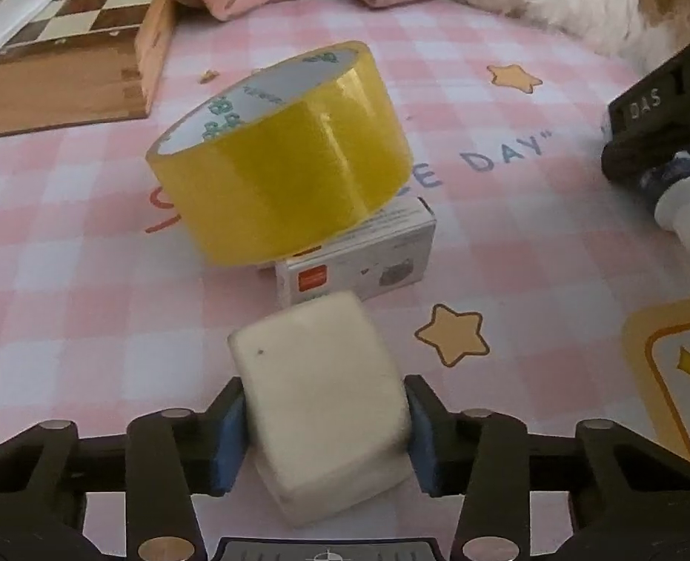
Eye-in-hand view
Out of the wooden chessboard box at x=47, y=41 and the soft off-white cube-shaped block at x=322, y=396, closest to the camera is the soft off-white cube-shaped block.
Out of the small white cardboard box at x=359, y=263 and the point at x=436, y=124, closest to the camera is the small white cardboard box at x=359, y=263.
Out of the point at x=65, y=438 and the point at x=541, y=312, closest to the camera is the point at x=65, y=438.
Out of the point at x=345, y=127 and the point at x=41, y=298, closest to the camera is the point at x=345, y=127.
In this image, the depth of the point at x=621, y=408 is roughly 17.3 cm.
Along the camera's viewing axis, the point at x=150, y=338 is 18.5 cm out.
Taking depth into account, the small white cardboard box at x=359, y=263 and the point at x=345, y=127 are 4.8 cm apart.
